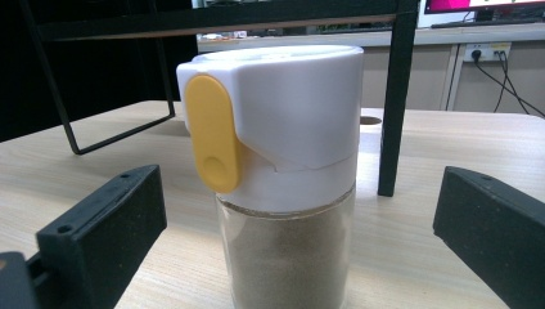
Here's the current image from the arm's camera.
### Which is the far one, the shaker @ <287, 174> or point <395, 262>?
point <395, 262>

### What's the straight distance from point <151, 214> over to the shaker @ <287, 174>? (Unit: cm)
5.4

### I need to know if point <373, 188> is closer than 10 centimetres to the camera. Yes or no?
no

### What's the camera depth reading for point <201, 287>? (Unit: cm)
22.2

### Give an estimate of the distance between point <373, 188> and point <395, 262>. (Unit: cm)
13.0

